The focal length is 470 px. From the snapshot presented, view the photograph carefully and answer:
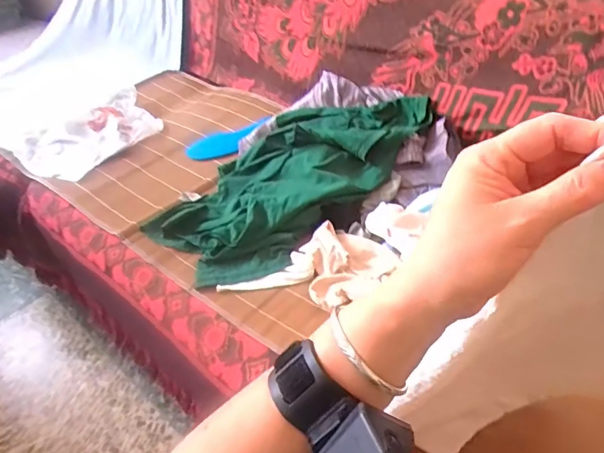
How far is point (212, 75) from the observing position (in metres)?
1.437

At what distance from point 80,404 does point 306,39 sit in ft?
3.361

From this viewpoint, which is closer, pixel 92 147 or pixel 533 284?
pixel 533 284

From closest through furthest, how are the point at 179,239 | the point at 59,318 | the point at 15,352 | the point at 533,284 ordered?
the point at 533,284 < the point at 179,239 < the point at 15,352 < the point at 59,318

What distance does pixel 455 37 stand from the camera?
92.8 cm

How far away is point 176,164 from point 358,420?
1.008 meters

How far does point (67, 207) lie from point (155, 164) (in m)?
0.227

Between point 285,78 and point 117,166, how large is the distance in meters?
0.492

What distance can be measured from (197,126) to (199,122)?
0.59 inches

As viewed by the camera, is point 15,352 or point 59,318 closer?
point 15,352

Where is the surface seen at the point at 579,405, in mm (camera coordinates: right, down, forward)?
(360, 232, 593)

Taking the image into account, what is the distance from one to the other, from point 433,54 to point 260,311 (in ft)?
2.105

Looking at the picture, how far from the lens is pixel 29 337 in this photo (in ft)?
4.142

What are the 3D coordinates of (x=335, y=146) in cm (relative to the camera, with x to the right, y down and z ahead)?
(7.0, -16.4, 95.8)

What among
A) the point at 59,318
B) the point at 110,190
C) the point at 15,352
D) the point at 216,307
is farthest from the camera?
the point at 59,318

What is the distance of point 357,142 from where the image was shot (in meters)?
0.951

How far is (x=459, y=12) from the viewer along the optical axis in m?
0.903

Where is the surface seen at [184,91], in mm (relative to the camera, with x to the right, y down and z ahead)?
(-354, -407, 1417)

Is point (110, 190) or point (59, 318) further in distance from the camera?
point (59, 318)

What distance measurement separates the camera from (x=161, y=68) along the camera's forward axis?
1.502 m

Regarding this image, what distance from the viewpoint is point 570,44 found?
78.9 centimetres

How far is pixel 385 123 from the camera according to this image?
1.027 meters

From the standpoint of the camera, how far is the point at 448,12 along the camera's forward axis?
3.008 ft
